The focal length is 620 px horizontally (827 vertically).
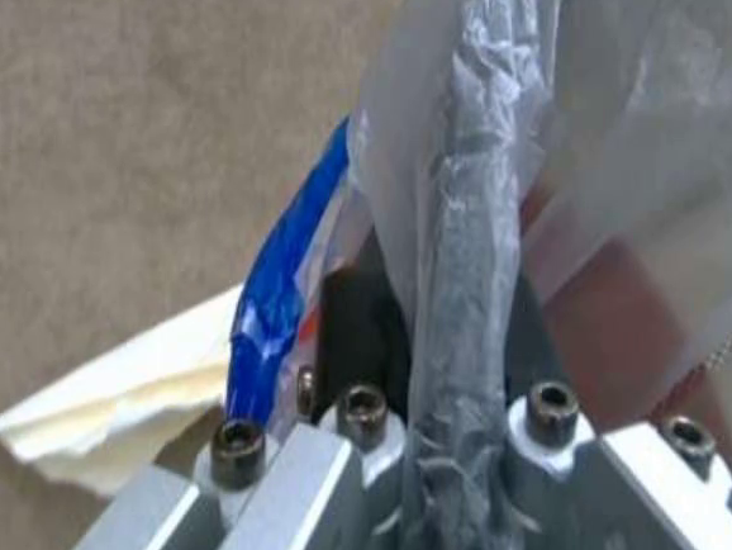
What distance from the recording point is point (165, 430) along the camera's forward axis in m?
0.45

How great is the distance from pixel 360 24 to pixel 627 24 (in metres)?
0.64

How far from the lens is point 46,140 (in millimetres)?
536

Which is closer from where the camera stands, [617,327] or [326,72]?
[617,327]

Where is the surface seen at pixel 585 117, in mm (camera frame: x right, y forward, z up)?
(59, 164, 32)

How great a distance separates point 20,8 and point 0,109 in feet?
0.32

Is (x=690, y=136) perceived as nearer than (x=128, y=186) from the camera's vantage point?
Yes

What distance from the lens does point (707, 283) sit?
0.20m

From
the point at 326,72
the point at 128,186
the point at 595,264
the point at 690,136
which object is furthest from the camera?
the point at 326,72

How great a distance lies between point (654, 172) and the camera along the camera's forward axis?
0.572 feet

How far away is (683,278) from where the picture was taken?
0.20 meters

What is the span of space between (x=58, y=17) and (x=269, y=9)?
225 mm

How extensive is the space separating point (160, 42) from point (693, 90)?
0.57m

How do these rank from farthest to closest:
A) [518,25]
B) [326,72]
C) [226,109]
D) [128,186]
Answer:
[326,72] > [226,109] > [128,186] > [518,25]

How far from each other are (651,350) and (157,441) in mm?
348

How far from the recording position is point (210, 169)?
0.59m

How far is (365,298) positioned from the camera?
116mm

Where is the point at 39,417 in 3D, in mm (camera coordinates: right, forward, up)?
(-228, 430, -75)

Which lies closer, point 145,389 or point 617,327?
point 617,327

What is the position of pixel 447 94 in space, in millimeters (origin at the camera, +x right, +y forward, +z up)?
(14, 107, 24)

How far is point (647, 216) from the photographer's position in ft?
0.61

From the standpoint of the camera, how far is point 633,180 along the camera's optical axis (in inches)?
6.92
